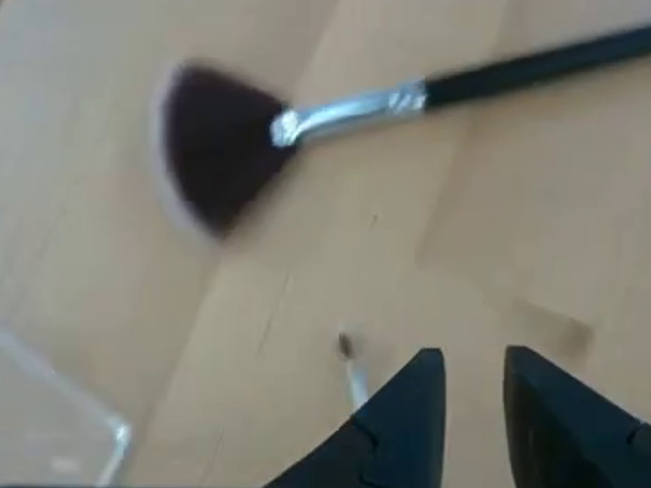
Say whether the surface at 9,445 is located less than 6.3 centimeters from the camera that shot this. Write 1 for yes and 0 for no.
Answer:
0
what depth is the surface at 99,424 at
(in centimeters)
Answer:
Approximately 14.2 centimeters.
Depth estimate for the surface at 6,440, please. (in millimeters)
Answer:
Approximately 145 millimeters.
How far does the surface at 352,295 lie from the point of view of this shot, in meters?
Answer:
Approximately 0.140 meters.
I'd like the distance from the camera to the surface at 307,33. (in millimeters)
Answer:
Approximately 161 millimeters.
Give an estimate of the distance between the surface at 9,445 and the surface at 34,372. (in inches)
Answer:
Approximately 0.7 inches.
